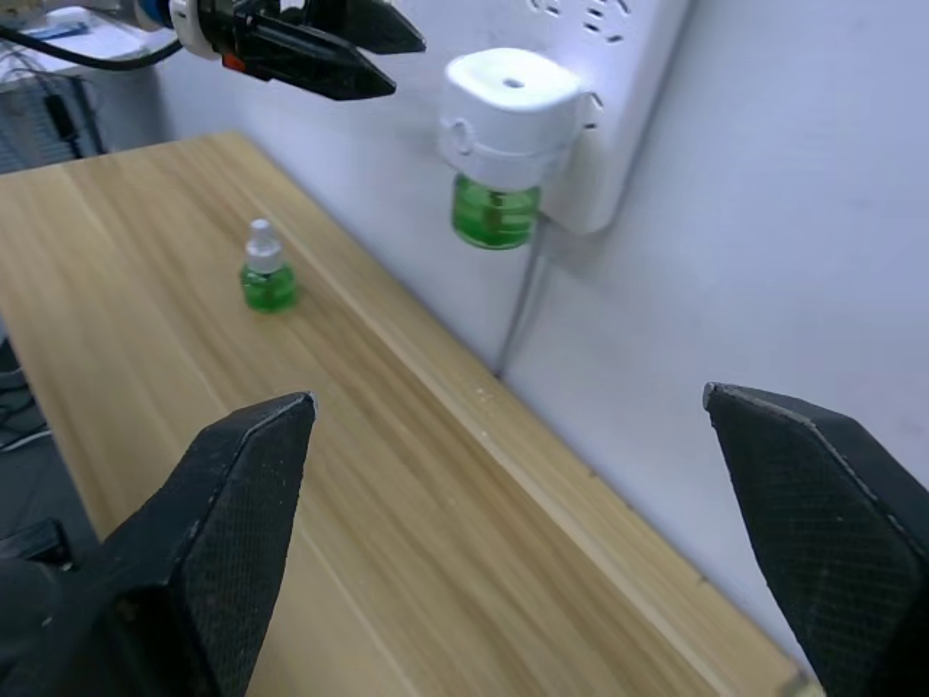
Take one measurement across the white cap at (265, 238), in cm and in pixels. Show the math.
Physical size ≈ 4.4 cm
Opposite edges: (265, 219), (265, 273)
Size in pixels = 273 − 219 = 54 px
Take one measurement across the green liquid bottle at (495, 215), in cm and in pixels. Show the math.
Physical size ≈ 4.4 cm
Opposite edges: (453, 208), (535, 222)
Size in pixels = √((535 − 453)² + (222 − 208)²) = 83 px
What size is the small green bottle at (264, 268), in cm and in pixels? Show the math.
Physical size ≈ 7.8 cm
Opposite edges: (253, 220), (275, 310)
Size in pixels = √((275 − 253)² + (310 − 220)²) = 93 px
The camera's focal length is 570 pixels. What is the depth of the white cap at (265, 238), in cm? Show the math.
Distance from the camera = focal length × physical size / size in pixels = 570 × 4.4 / 54 = 46.4 cm
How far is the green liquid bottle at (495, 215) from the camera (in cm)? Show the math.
Distance from the camera = focal length × physical size / size in pixels = 570 × 4.4 / 83 = 30.2 cm
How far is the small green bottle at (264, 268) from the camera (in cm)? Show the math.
Distance from the camera = focal length × physical size / size in pixels = 570 × 7.8 / 93 = 47.8 cm
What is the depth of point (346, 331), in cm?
48.2
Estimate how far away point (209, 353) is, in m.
0.45
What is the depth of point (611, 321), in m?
0.37
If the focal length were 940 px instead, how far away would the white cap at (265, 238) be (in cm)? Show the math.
Distance from the camera = focal length × physical size / size in pixels = 940 × 4.4 / 54 = 76.6 cm
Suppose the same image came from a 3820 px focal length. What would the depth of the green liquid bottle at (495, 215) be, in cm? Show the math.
Distance from the camera = focal length × physical size / size in pixels = 3820 × 4.4 / 83 = 202.5 cm
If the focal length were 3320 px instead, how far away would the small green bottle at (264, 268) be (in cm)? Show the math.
Distance from the camera = focal length × physical size / size in pixels = 3320 × 7.8 / 93 = 278.5 cm
